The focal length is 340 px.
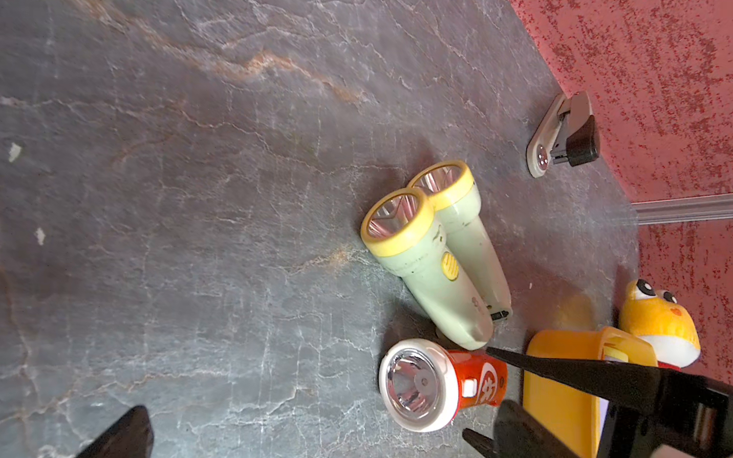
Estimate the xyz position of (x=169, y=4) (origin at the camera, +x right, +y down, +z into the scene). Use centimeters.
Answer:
(-9.2, -9.8, 14.8)

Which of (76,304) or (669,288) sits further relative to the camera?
(669,288)

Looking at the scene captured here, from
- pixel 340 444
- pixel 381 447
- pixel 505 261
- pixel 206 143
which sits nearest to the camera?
pixel 206 143

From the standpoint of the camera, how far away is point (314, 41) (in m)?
0.208

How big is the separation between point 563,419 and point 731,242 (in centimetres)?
64.2

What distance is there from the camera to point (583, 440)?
307 millimetres

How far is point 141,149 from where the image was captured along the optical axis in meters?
0.136

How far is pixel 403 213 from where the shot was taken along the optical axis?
207mm

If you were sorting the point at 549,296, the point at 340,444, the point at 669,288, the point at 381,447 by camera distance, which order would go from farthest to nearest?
the point at 669,288 → the point at 549,296 → the point at 381,447 → the point at 340,444

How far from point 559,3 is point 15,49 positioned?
1.728 ft

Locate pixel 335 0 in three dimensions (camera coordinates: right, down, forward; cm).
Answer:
(-2.2, -14.0, 22.3)

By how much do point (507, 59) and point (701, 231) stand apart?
2.044ft

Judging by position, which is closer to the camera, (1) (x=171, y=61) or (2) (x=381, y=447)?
(1) (x=171, y=61)

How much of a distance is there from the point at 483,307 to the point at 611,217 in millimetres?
507

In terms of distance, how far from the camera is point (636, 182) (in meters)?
0.743

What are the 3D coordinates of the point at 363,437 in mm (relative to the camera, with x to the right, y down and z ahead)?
(-3, 120, 215)

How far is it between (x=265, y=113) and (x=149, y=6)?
67 millimetres

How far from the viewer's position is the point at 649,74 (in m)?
0.513

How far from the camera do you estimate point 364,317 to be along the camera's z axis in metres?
0.222

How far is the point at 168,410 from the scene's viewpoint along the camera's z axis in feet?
0.451

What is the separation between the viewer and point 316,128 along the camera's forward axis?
0.672 ft

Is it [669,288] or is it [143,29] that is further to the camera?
[669,288]

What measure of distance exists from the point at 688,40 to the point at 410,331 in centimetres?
49.1
